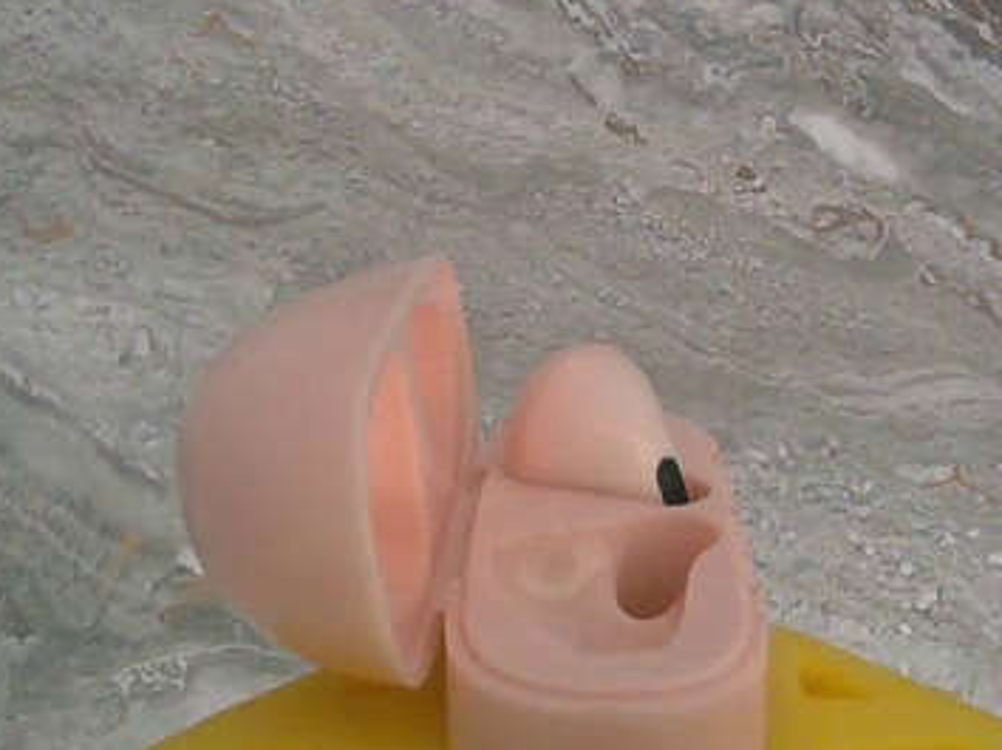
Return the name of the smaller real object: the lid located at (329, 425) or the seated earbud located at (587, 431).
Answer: seated earbud
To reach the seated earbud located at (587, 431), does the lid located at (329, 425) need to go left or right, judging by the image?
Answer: right
